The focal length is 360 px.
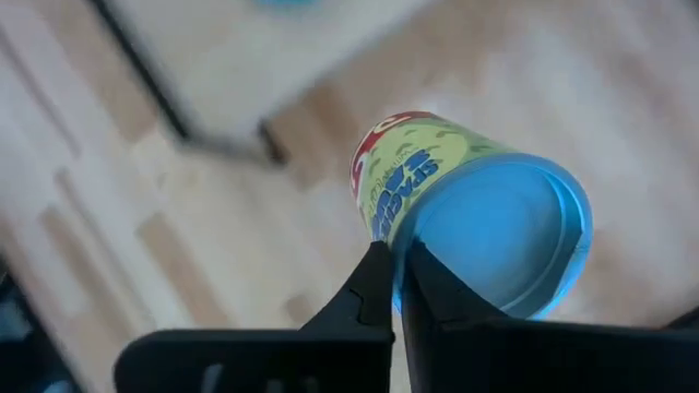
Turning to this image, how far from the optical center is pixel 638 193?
1.069ft

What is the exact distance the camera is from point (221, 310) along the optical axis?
361 mm

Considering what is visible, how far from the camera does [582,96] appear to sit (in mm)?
326

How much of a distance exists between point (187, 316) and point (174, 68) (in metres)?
0.253

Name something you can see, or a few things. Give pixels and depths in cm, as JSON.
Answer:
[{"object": "small yellow-green labelled metal can", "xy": [470, 207], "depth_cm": 11.5}]

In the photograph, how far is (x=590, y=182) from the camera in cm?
32.9

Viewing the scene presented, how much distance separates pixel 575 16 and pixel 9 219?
1.983 feet

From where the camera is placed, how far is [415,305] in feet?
0.240

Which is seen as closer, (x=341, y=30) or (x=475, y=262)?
(x=475, y=262)

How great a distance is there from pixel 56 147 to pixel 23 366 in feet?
0.782

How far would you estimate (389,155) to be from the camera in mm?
127

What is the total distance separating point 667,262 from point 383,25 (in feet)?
1.140

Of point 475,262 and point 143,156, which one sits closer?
point 475,262

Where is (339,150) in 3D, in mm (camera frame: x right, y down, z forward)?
(-12, -47, 345)

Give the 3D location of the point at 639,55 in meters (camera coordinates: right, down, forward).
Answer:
(0.265, -0.132, 0.321)

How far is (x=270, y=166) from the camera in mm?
350

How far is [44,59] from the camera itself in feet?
1.187
